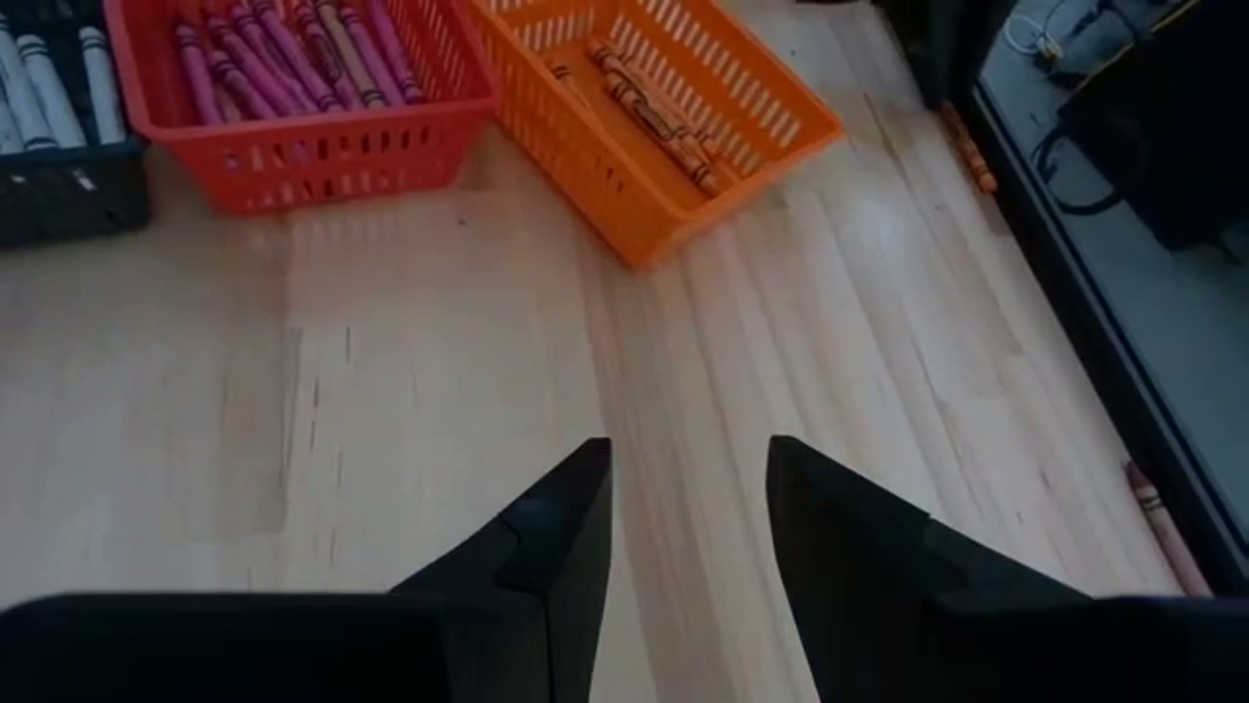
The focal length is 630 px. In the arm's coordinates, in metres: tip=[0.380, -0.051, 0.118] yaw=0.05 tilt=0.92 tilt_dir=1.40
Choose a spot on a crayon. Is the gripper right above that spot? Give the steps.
Crayon: pixel (32, 49)
Spot straight below the gripper: (560, 585)
Error right in the picture ≈ -0.215 m
Error up in the picture ≈ 0.176 m
Picture right, in the arm's axes = (cos(yaw), sin(yaw)) = (cos(0.05), sin(0.05)) = (0.999, 0.050)
Picture up, in the arm's axes = (-sin(yaw), cos(yaw)) = (-0.050, 0.999)
Move = error right × picture right + error up × picture up = -0.215 × (0.999, 0.050) + 0.176 × (-0.050, 0.999) = (-0.224, 0.165) m
New position = tip + move = (0.380, -0.051) + (-0.224, 0.165) = (0.156, 0.114) m
Length of the move = √((-0.224)² + 0.165²) = 0.278 m
Lined up (within 0.02 m)? 0.278 ≥ 0.02, so no
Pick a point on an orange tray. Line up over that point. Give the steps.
Orange tray: pixel (734, 88)
Spot straight below the gripper: (560, 585)
Error right in the picture ≈ 0.062 m
Error up in the picture ≈ 0.224 m
Picture right, in the arm's axes = (cos(yaw), sin(yaw)) = (cos(0.05), sin(0.05)) = (0.999, 0.050)
Picture up, in the arm's axes = (-sin(yaw), cos(yaw)) = (-0.050, 0.999)
Move = error right × picture right + error up × picture up = 0.062 × (0.999, 0.050) + 0.224 × (-0.050, 0.999) = (0.051, 0.227) m
New position = tip + move = (0.380, -0.051) + (0.051, 0.227) = (0.431, 0.176) m
Length of the move = √(0.051² + 0.227²) = 0.233 m
Already lined up (within 0.02 m)? 0.233 ≥ 0.02, so no
